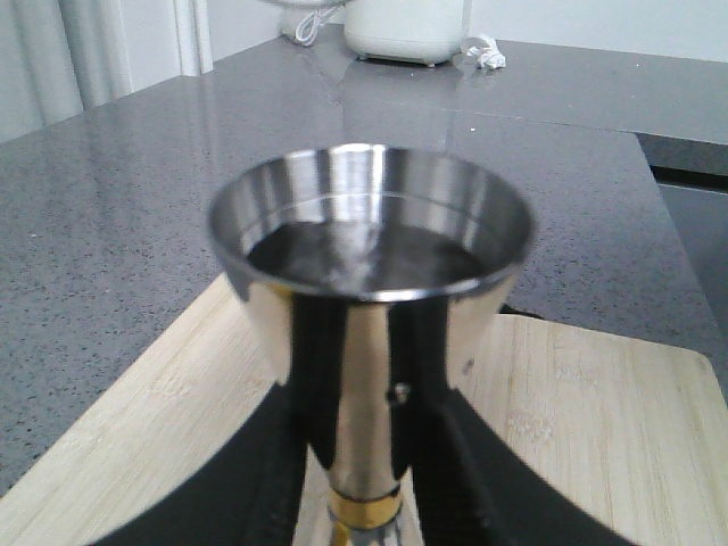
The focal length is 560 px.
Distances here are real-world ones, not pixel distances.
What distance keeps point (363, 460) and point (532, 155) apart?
22.55 inches

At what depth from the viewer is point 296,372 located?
0.078 m

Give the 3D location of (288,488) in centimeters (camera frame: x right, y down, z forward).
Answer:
(-1.2, 3.7, 8.8)

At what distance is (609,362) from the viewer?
293mm

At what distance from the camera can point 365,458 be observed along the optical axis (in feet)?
0.305

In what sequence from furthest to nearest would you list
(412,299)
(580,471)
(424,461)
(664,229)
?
(664,229), (580,471), (424,461), (412,299)

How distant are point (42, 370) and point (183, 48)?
634 mm

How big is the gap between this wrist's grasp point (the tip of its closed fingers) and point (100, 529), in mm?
141

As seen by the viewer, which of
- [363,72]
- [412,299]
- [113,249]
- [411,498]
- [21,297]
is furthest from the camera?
[363,72]

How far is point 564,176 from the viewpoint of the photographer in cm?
56.6

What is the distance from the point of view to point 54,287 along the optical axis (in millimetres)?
354

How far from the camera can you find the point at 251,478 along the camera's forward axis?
0.075 meters

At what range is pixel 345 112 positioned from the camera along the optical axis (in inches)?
28.42

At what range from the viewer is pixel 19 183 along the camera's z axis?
0.481m

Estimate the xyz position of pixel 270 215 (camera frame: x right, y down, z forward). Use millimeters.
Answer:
(-16, -6, 96)

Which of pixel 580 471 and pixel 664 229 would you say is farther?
pixel 664 229

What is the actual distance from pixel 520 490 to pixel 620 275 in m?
0.370

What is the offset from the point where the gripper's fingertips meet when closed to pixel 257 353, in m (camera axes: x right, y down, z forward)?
(-0.054, 0.019, 0.168)

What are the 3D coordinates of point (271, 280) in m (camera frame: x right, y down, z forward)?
(-0.011, 0.004, 0.066)

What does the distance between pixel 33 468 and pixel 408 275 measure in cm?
19.6

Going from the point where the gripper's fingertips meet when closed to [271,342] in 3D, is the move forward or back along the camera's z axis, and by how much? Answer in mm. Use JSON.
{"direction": "back", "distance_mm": 39}

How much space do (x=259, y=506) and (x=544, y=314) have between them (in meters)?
0.317

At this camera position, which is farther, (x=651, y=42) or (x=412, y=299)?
(x=651, y=42)

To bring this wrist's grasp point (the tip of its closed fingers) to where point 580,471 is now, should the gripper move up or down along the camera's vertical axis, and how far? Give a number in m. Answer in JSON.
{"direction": "down", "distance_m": 0.058}

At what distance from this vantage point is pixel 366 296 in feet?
0.207

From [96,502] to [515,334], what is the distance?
0.699 feet
